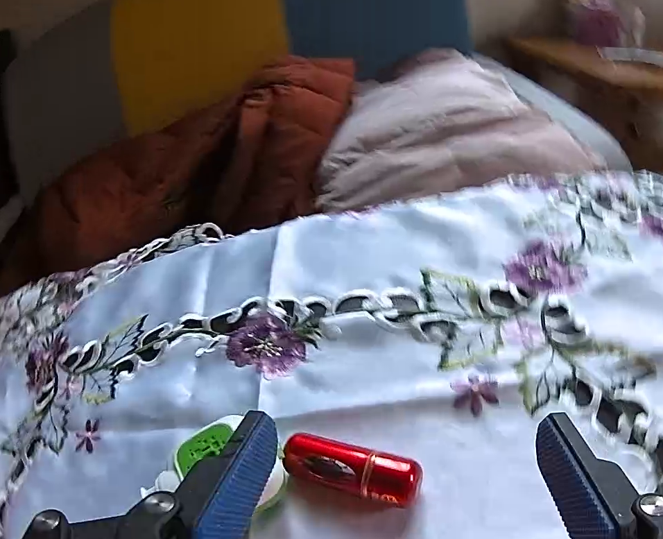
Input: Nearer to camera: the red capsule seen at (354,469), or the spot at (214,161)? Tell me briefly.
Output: The red capsule seen at (354,469) is the nearer one.
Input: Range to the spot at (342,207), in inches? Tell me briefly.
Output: Roughly 20.3 in from the viewpoint.
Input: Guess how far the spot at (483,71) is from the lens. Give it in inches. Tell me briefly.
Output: The spot at (483,71) sits about 23.7 in away.
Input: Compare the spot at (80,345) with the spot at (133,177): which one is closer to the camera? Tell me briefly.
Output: The closer one is the spot at (80,345).
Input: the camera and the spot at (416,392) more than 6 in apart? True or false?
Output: true
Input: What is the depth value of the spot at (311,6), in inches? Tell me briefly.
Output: Approximately 29.2 in.
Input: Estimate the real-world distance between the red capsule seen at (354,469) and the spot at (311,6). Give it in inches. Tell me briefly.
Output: Roughly 32.9 in.
